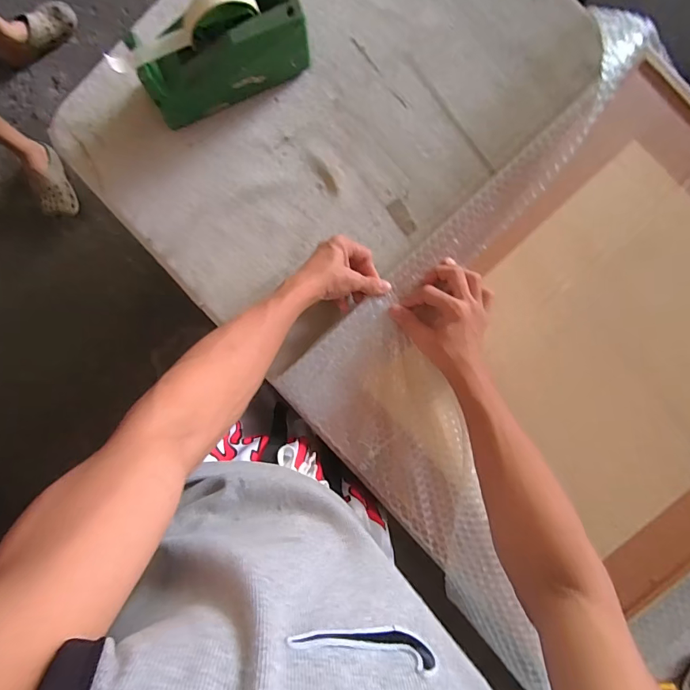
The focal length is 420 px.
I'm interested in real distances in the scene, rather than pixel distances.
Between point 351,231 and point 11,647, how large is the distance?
1.666ft

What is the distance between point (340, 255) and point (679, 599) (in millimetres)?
628

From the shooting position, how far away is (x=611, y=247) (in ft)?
1.728

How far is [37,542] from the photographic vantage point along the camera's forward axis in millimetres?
182

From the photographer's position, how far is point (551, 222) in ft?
1.712

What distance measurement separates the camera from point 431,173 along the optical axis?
1.818 ft

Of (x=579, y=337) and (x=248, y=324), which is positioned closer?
(x=248, y=324)

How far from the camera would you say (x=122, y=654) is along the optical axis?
152mm

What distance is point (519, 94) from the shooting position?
21.62 inches

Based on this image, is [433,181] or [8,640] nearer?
[8,640]

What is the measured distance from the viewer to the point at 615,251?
526mm

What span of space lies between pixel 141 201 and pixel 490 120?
0.465 meters

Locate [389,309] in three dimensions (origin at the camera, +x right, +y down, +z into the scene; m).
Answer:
(0.053, -0.044, 0.520)

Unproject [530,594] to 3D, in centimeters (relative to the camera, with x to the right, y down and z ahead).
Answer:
(15.0, 20.5, 35.1)

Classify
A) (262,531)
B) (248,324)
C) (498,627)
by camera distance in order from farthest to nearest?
(498,627), (248,324), (262,531)

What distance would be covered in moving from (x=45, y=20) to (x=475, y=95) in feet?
4.741

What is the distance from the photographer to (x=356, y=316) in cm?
51.8

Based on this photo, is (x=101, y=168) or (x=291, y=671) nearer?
(x=291, y=671)

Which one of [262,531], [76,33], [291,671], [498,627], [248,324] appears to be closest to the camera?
[291,671]

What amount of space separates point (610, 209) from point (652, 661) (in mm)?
584

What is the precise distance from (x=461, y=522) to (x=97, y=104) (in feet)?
2.333

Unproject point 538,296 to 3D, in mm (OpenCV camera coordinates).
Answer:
(235, -58, 533)

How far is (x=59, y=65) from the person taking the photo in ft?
4.295
